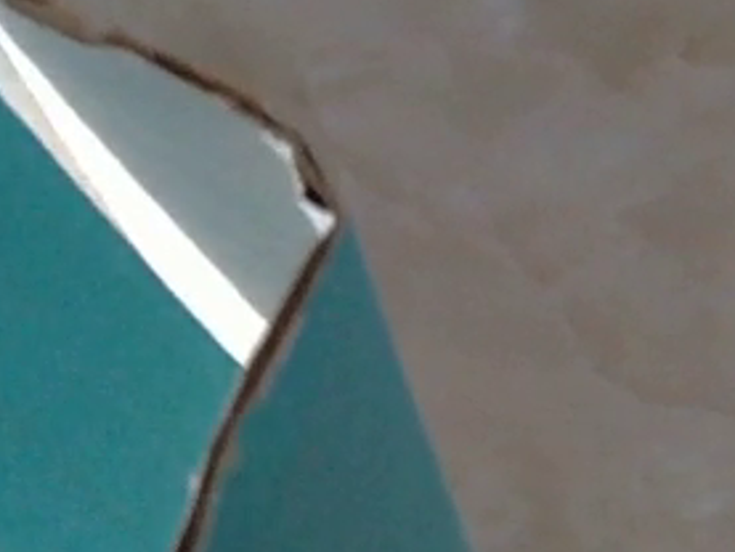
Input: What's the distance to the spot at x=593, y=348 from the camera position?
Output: 209 mm
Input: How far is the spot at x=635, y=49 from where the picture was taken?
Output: 237 mm
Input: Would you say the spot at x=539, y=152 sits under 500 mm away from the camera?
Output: Yep
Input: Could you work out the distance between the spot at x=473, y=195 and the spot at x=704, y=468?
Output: 74 mm
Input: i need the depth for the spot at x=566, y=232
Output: 220 mm
